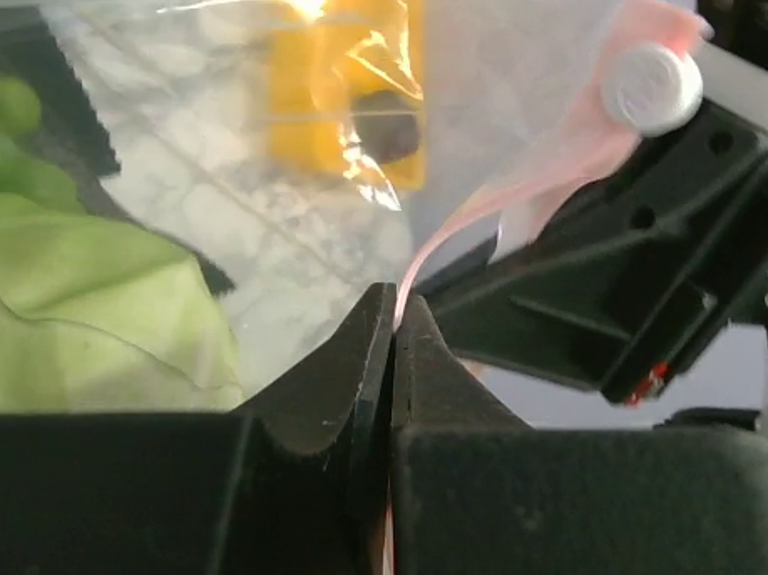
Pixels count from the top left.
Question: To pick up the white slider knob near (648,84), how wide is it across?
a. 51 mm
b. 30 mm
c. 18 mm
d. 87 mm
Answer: b

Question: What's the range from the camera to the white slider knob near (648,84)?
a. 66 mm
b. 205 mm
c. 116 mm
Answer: b

